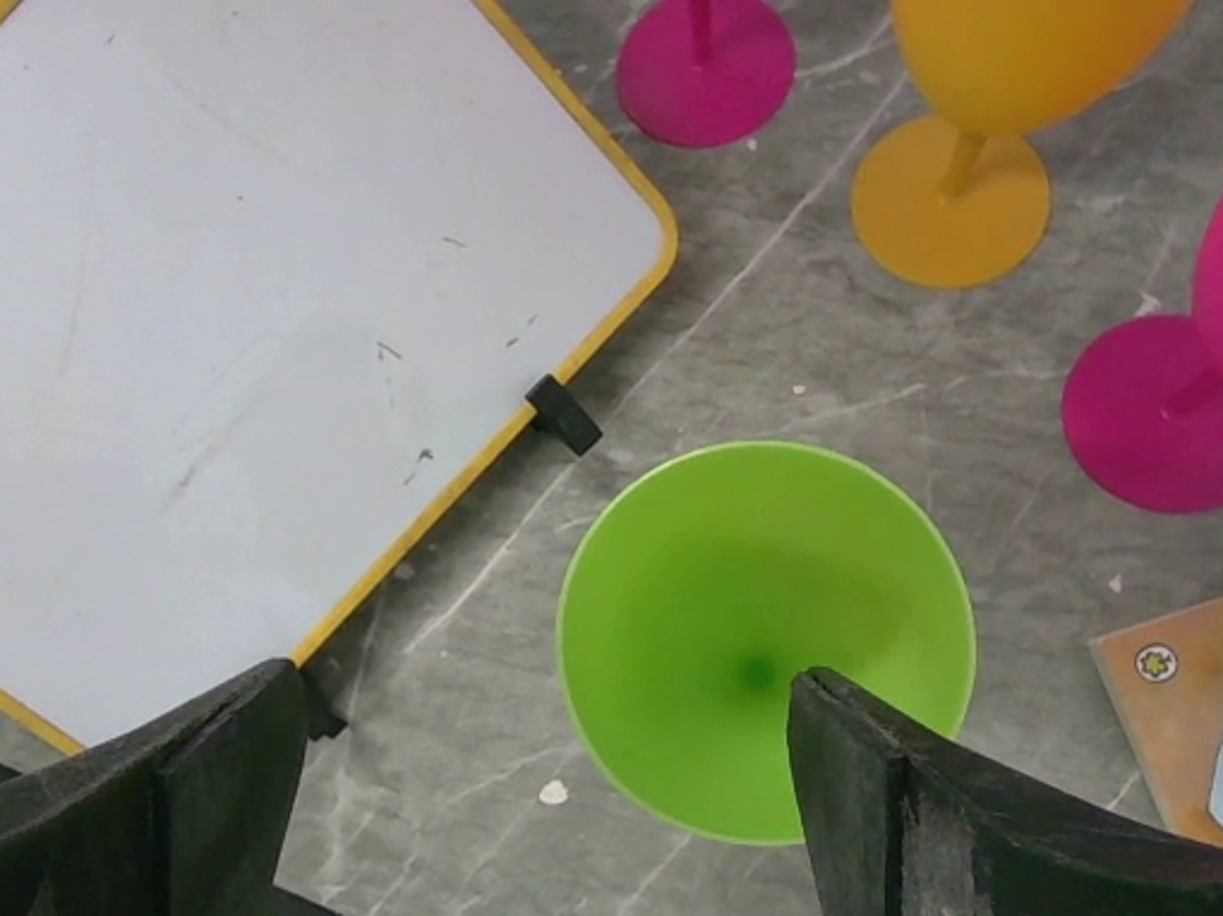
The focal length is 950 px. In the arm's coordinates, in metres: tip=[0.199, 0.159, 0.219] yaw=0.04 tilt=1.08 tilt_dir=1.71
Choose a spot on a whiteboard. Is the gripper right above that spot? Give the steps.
Whiteboard: pixel (193, 298)
Spot straight below the gripper: (622, 695)
Gap right in the image ≈ -0.155 m
Gap up in the image ≈ 0.137 m
Image right, in the arm's axes = (cos(yaw), sin(yaw)) = (cos(0.04), sin(0.04)) = (0.999, 0.040)
Image up, in the arm's axes = (-sin(yaw), cos(yaw)) = (-0.040, 0.999)
Move = gap right × image right + gap up × image up = -0.155 × (0.999, 0.040) + 0.137 × (-0.040, 0.999) = (-0.160, 0.131) m
Goal = tip + move = (0.199, 0.159) + (-0.160, 0.131) = (0.039, 0.290) m
Distance to move = √((-0.160)² + 0.131²) = 0.207 m
Lined up (within 0.02 m)? 0.207 ≥ 0.02, so no
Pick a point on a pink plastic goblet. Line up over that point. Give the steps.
Pink plastic goblet: pixel (703, 65)
Spot straight below the gripper: (622, 695)
Gap right in the image ≈ 0.016 m
Gap up in the image ≈ 0.268 m
Image right, in the arm's axes = (cos(yaw), sin(yaw)) = (cos(0.04), sin(0.04)) = (0.999, 0.040)
Image up, in the arm's axes = (-sin(yaw), cos(yaw)) = (-0.040, 0.999)
Move = gap right × image right + gap up × image up = 0.016 × (0.999, 0.040) + 0.268 × (-0.040, 0.999) = (0.005, 0.268) m
Goal = tip + move = (0.199, 0.159) + (0.005, 0.268) = (0.204, 0.427) m
Distance to move = √(0.005² + 0.268²) = 0.268 m
Lined up to begin with (within 0.02 m)? 0.268 ≥ 0.02, so no
